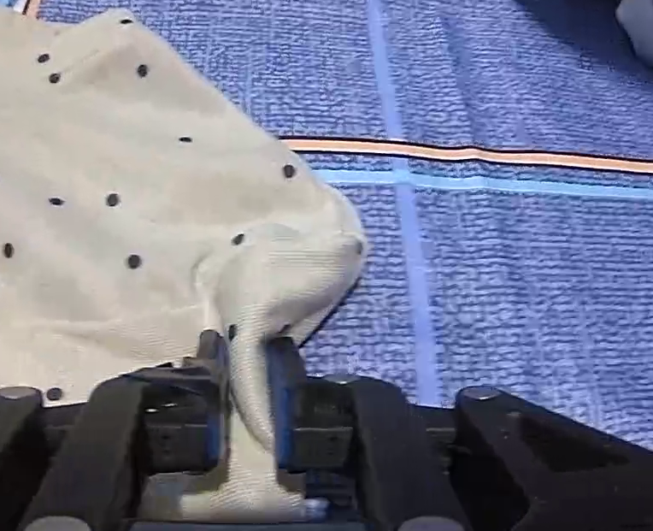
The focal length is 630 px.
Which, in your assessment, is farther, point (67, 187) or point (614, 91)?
point (614, 91)

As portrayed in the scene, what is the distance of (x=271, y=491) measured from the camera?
0.129m

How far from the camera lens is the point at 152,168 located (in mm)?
200

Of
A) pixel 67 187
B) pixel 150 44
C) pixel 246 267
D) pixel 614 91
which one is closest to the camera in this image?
pixel 246 267

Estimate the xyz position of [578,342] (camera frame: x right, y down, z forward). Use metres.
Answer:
(0.082, 0.026, 0.196)

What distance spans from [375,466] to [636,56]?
0.968 ft

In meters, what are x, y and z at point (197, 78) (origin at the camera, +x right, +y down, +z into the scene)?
(-0.047, -0.068, 0.223)

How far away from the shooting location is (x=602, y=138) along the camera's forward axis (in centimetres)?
25.2

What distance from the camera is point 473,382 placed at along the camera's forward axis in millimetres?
185

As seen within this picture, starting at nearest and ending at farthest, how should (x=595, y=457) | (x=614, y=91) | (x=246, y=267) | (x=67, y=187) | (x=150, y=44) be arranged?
(x=595, y=457)
(x=246, y=267)
(x=67, y=187)
(x=150, y=44)
(x=614, y=91)

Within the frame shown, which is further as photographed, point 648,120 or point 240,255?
point 648,120

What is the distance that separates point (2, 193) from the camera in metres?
0.186

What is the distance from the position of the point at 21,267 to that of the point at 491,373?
142 millimetres

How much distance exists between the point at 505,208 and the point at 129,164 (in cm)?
13.0

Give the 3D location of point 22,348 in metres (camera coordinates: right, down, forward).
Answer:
(-0.081, 0.024, 0.159)

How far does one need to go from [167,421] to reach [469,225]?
0.478 ft

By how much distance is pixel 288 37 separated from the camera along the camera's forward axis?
258mm

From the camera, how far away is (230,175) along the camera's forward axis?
0.201m

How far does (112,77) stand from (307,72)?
77mm

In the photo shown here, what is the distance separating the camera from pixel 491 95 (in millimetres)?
256

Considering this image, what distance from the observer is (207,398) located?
101 millimetres

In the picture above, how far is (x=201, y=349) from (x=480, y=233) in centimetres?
11.2

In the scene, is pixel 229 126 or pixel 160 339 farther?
pixel 229 126
